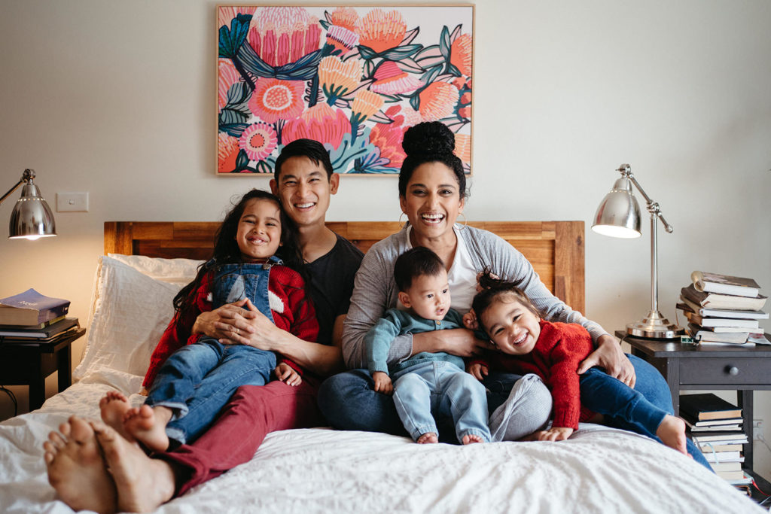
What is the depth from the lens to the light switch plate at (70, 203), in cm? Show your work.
Edges: (55, 202), (88, 202)
Physical span across the view ≈ 15.4 cm
Apparent span = 88 - 55 = 33 px
Focal length ≈ 510 px
Distance from the camera = focal length × physical span / apparent span = 510 × 15.4 / 33 = 238.0 cm
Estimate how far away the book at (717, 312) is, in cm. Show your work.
Edges: (678, 304), (766, 319)
Physical span across the view ≈ 33.4 cm
Apparent span = √((766 - 678)² + (319 - 304)²) = 89 px
Distance from the camera = focal length × physical span / apparent span = 510 × 33.4 / 89 = 191.4 cm
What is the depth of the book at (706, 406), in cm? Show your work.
Edges: (679, 412), (741, 408)
Physical span across the view ≈ 23.1 cm
Apparent span = √((741 - 679)² + (412 - 408)²) = 62 px
Distance from the camera = focal length × physical span / apparent span = 510 × 23.1 / 62 = 190.0 cm
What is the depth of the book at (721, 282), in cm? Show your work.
Edges: (691, 279), (760, 289)
Physical span across the view ≈ 26.2 cm
Apparent span = √((760 - 691)² + (289 - 279)²) = 70 px
Distance from the camera = focal length × physical span / apparent span = 510 × 26.2 / 70 = 190.9 cm
